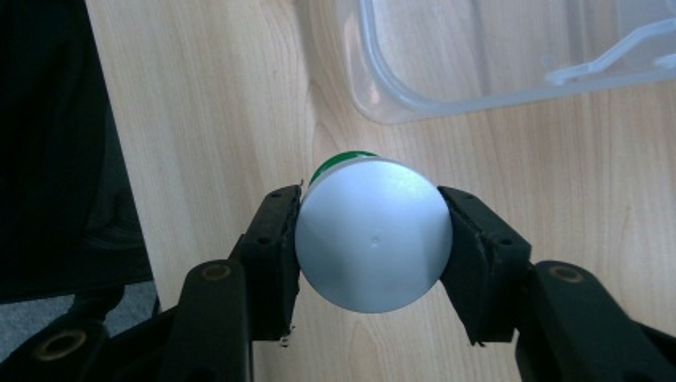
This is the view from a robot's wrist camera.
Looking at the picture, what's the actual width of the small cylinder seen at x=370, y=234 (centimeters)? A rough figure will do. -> 4 cm or so.
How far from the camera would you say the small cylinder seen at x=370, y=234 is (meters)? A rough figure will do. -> 0.09 m from the camera.
